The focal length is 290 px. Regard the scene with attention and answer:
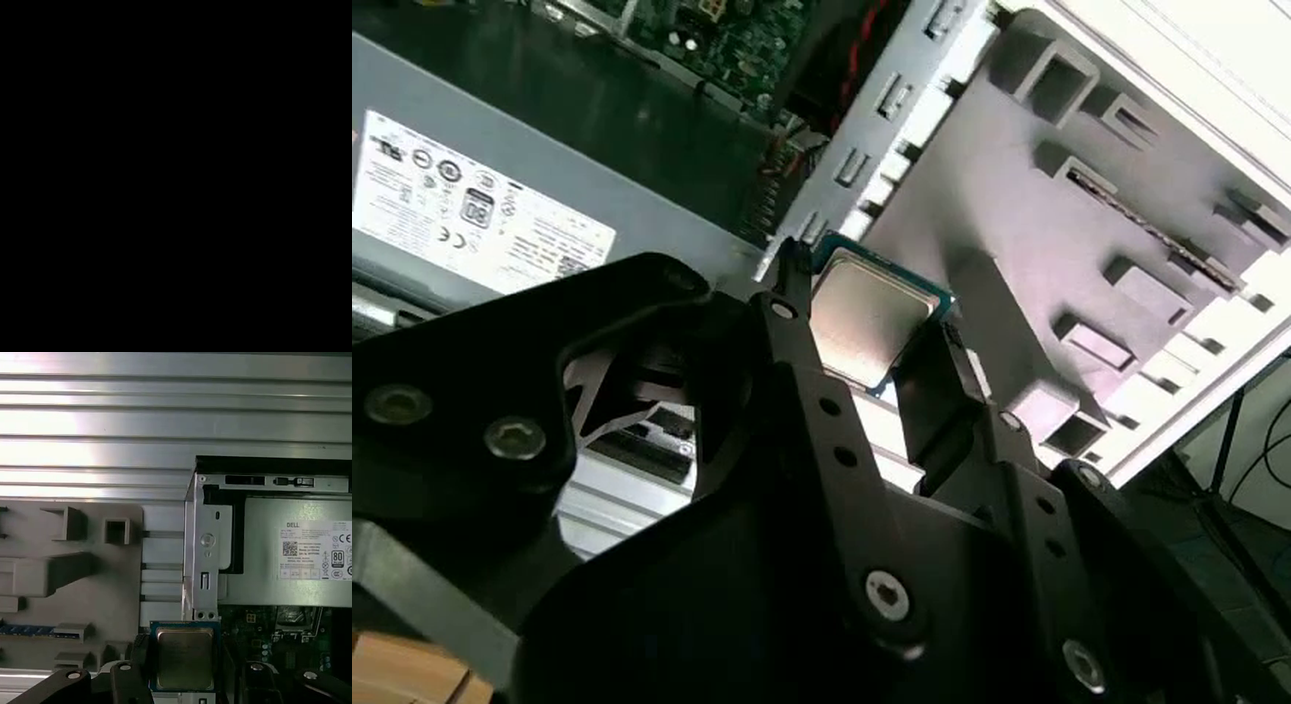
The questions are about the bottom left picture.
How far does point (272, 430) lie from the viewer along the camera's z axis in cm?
37.2

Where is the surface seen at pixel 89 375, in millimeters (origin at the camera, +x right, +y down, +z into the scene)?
(-111, -198, 371)

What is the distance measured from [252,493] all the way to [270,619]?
20.1 centimetres

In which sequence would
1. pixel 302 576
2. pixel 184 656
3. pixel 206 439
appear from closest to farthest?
pixel 184 656 < pixel 302 576 < pixel 206 439

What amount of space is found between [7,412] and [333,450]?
1.385 ft

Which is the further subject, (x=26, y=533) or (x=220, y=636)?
(x=26, y=533)

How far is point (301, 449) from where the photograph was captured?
37.2 cm

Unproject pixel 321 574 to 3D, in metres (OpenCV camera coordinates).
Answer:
(0.103, 0.033, 0.207)

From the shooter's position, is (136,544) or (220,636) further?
(136,544)

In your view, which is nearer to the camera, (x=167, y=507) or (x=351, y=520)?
(x=351, y=520)

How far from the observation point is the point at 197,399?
37.2 cm

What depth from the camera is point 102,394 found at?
0.371m

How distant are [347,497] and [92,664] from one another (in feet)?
1.057

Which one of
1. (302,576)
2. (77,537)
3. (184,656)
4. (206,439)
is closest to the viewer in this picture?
(184,656)

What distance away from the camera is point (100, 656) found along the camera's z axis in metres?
0.314

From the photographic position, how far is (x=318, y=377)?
1.231 feet

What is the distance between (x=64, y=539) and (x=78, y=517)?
0.042m

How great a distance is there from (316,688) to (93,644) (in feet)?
1.006

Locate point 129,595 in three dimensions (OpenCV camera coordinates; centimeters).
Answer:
(-5.7, 8.3, 35.4)

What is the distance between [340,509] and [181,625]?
14.3cm

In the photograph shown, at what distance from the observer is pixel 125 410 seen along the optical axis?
1.214 ft

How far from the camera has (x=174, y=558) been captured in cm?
36.3

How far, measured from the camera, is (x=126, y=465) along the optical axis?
1.205 feet
